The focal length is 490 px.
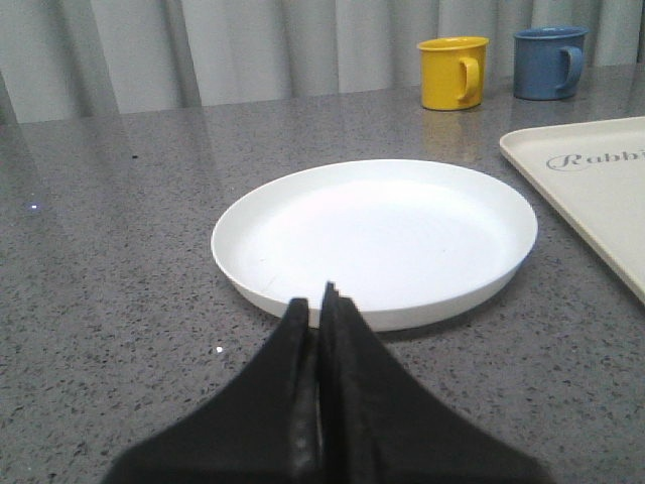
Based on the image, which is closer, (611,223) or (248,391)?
(248,391)

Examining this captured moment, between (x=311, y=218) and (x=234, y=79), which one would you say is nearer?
(x=311, y=218)

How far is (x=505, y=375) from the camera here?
0.640 ft

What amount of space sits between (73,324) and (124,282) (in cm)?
3.9

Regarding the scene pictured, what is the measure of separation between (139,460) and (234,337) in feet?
0.603

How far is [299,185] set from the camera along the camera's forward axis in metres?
0.365

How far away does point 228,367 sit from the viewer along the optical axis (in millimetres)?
216

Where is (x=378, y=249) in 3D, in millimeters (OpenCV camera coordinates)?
(33, 18, 292)

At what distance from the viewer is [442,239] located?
0.296m

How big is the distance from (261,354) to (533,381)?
0.144m

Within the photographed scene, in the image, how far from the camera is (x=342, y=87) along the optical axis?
0.684 m

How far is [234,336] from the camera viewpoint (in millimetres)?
235

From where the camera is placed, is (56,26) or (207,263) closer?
(207,263)

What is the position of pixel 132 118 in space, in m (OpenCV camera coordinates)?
(-0.257, -0.136, 0.669)

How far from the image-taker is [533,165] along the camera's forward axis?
0.379m

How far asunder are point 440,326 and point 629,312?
0.271ft

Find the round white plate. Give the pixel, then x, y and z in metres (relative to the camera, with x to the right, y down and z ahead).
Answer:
(374,236), at (0.032, 0.010, 0.308)

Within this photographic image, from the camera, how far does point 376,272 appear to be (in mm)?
269
